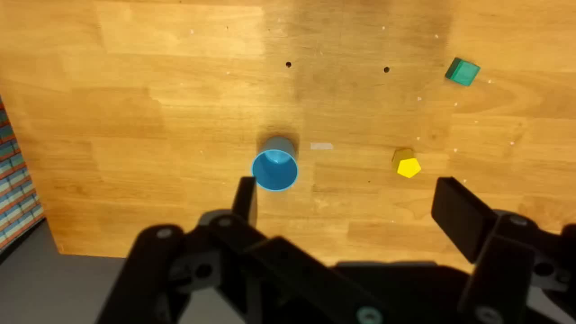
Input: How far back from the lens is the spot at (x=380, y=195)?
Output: ~64.8cm
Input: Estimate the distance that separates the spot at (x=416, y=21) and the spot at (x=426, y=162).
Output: ~24.7cm
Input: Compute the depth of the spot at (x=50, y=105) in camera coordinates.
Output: ~61.2cm
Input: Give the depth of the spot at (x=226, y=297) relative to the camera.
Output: ~11.2cm
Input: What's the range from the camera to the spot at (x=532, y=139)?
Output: ~57.9cm
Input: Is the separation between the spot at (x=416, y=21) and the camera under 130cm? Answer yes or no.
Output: yes
